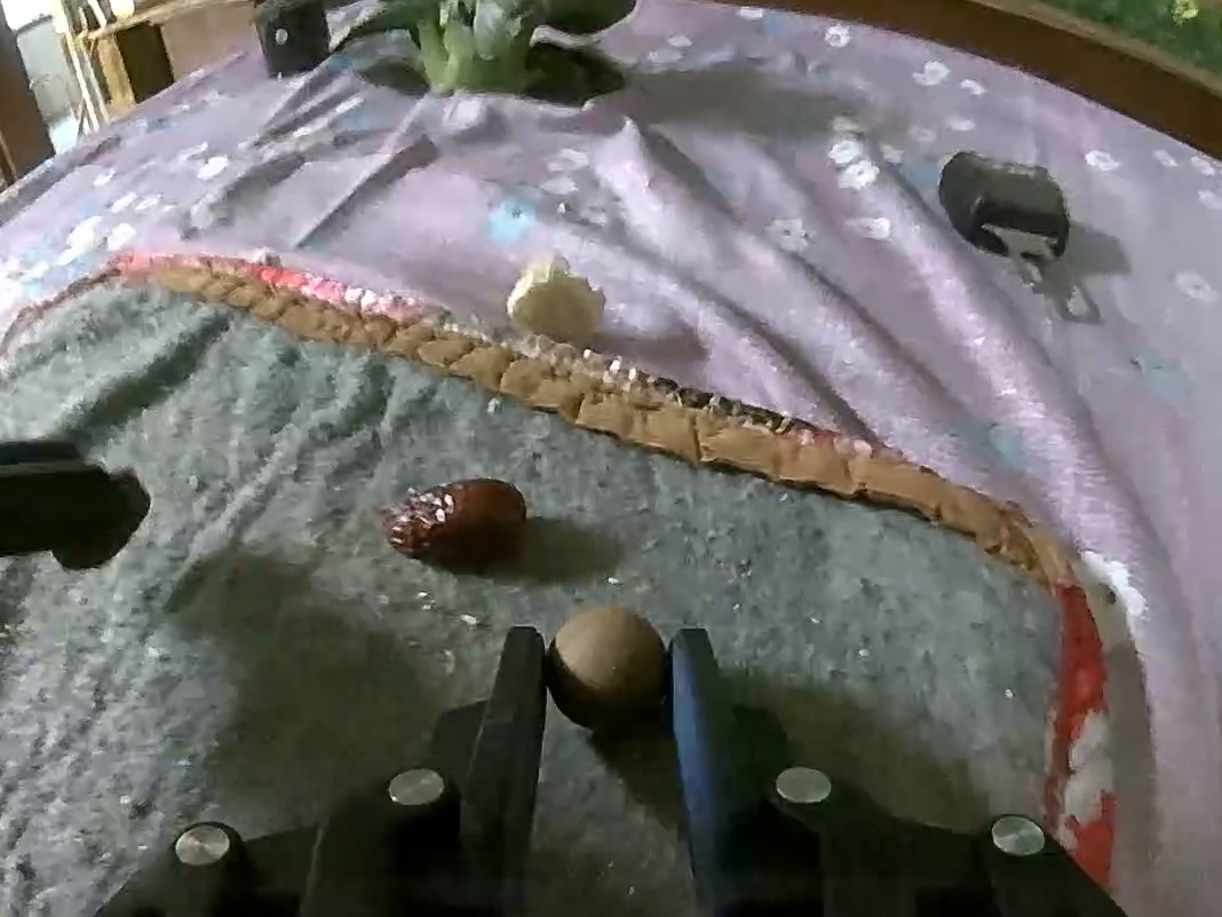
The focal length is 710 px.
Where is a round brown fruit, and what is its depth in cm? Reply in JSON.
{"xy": [608, 664], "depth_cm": 11.2}
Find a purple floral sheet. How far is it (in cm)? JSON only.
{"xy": [760, 230], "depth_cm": 24.5}
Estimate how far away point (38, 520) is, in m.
0.112
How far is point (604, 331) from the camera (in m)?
0.198
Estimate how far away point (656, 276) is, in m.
0.214
